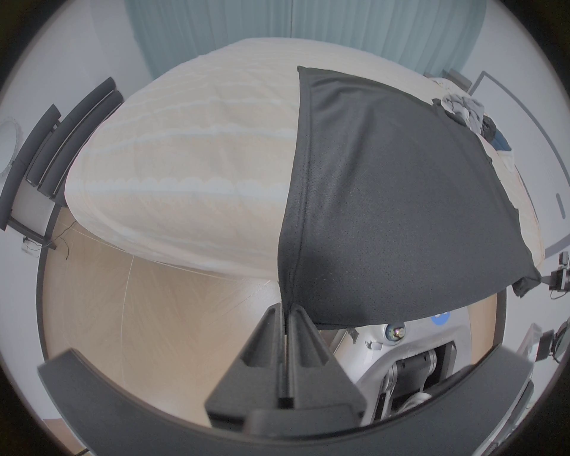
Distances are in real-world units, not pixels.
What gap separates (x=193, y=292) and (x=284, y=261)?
521mm

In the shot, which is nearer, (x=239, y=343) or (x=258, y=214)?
(x=258, y=214)

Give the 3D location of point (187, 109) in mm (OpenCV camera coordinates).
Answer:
(-145, -178, 170)

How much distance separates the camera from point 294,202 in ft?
0.413

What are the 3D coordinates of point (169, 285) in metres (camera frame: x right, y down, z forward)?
(-0.433, 0.216, 0.476)

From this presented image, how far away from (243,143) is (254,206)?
2.82 inches

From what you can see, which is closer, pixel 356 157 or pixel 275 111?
pixel 356 157

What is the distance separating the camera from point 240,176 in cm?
12.9

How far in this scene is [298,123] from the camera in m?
0.152

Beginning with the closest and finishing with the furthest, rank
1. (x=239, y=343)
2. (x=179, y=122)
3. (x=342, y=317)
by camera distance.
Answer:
(x=342, y=317), (x=179, y=122), (x=239, y=343)

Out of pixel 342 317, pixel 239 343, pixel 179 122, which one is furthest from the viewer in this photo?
pixel 239 343

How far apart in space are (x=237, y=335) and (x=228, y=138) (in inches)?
21.57

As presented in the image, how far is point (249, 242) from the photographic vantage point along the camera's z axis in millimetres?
146

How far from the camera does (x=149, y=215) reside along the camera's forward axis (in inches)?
5.37

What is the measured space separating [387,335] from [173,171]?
15.83 inches

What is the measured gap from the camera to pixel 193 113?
0.164 meters

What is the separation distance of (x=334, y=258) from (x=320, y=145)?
0.106 metres

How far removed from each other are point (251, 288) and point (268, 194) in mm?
439

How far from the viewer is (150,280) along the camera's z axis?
47.2 centimetres

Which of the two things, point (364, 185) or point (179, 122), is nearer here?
point (364, 185)

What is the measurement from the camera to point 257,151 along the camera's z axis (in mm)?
138

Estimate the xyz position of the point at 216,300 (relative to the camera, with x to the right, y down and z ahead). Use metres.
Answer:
(-0.232, 0.244, 0.468)

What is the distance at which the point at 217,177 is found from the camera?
0.129 metres
